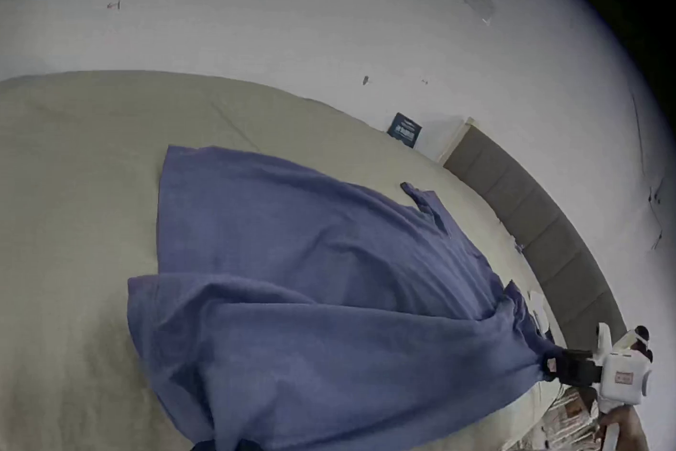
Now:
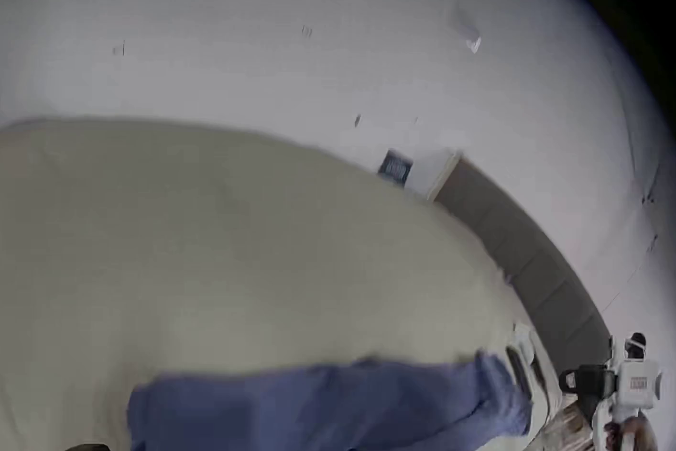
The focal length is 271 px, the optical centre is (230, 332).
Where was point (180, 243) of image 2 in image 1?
[183, 169]
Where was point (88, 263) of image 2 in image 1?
[70, 190]
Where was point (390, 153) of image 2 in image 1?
[399, 117]
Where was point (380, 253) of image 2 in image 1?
[402, 202]
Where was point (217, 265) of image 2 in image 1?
[228, 192]
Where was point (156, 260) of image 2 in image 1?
[154, 185]
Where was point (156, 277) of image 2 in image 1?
[153, 201]
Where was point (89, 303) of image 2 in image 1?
[69, 231]
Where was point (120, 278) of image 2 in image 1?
[108, 203]
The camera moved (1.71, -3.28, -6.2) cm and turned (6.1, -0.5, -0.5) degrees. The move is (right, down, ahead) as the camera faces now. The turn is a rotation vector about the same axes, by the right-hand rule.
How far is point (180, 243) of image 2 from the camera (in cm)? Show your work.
Match in image 1: (183, 169)
Lens distortion: too large to triangulate
Depth ≈ 33.5 cm
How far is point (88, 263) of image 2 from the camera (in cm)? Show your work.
Match in image 1: (70, 190)
Lens distortion: too large to triangulate
Depth ≈ 28.3 cm
